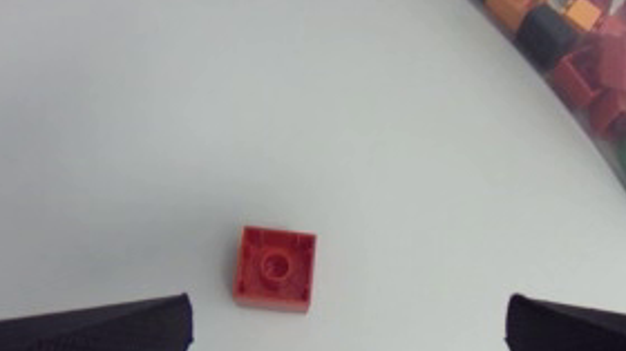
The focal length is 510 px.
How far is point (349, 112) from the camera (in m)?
0.279
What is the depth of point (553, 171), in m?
0.284
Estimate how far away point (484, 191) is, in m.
0.269
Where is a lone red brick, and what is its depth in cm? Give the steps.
Position in the image: (276, 267)
Edges: (236, 264), (314, 274)
Apparent size = sqrt((314 - 236)**2 + (274 - 264)**2) = 79 px
Actual size ~ 3.4 cm
Distance = focal length * actual size / apparent size = 510 * 3.4 / 79 = 21.9 cm
